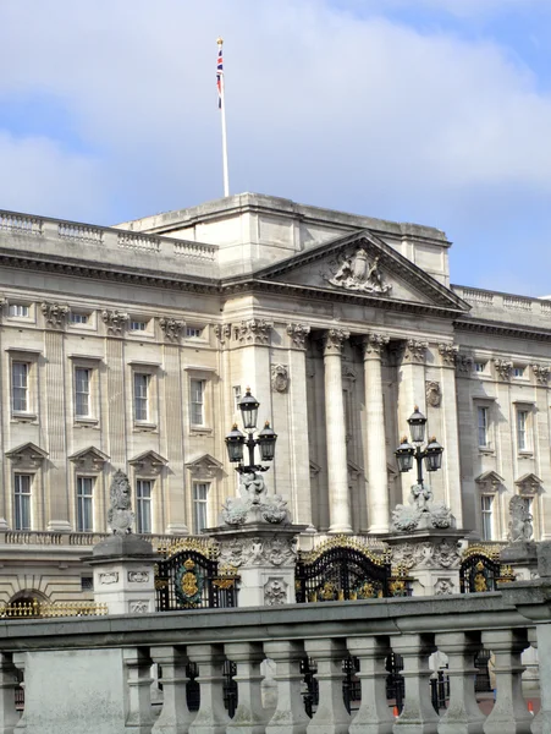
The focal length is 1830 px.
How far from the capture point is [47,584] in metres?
66.9

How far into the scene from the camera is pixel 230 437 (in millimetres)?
38469

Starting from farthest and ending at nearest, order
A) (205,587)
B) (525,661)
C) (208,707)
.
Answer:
(205,587)
(525,661)
(208,707)

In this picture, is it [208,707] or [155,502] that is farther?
[155,502]

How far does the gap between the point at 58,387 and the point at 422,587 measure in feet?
107

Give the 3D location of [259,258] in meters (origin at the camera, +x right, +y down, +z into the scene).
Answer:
(-0.66, -4.50, 76.19)

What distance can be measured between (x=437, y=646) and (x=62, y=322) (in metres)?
56.4

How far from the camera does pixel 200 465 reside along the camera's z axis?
245 ft

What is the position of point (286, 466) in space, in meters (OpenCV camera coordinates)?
(0.45, 4.10, 75.44)

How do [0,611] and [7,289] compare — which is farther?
[7,289]

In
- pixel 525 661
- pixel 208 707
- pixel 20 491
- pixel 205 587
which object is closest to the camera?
pixel 208 707

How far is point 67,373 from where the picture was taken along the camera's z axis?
70125 millimetres

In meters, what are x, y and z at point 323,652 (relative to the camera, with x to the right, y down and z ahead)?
(0.41, 2.43, 15.62)

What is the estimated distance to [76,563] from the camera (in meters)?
68.1

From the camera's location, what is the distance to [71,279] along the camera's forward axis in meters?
70.9

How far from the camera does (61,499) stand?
68.8 metres

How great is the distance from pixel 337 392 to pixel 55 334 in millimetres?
14227

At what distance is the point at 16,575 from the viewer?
217 ft

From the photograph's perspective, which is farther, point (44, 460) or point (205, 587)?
point (44, 460)

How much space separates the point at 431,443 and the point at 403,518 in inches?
300

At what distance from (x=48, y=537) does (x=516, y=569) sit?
32.4 m

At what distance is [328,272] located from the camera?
79.2 metres

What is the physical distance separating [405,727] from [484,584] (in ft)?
84.9
